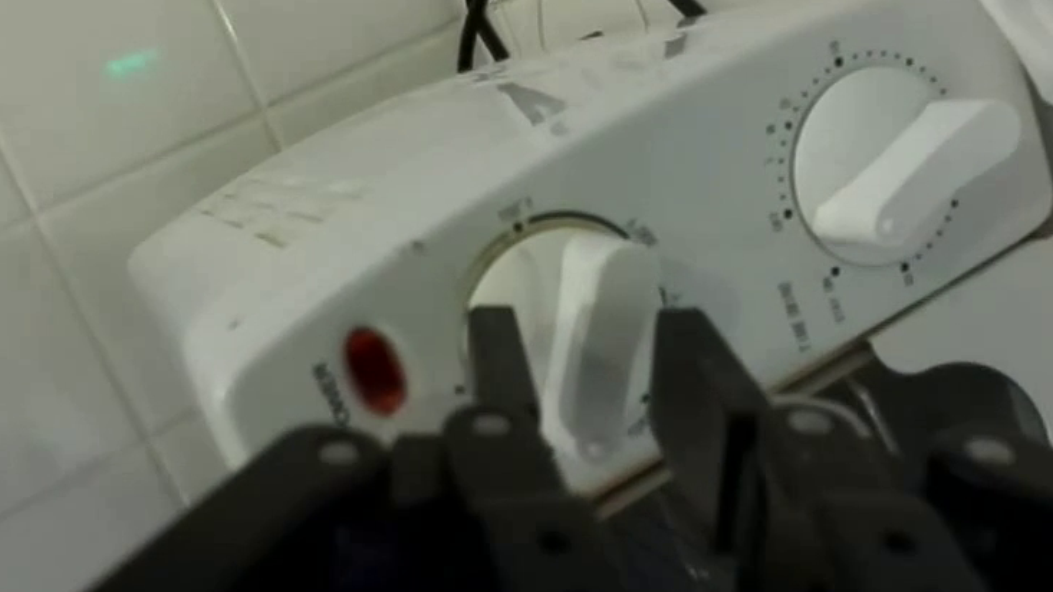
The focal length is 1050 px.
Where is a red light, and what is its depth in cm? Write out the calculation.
Pixel: (375, 372)
Endpoints: (356, 330), (393, 412)
Span in pixels = √((393 - 356)² + (412 - 330)²) = 90 px
True span ≈ 1.6 cm
Distance = focal length · true span / span in pixels = 1050 · 1.6 / 90 = 18.7 cm
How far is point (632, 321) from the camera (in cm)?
18.1
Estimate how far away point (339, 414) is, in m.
0.18
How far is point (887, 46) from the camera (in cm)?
20.9
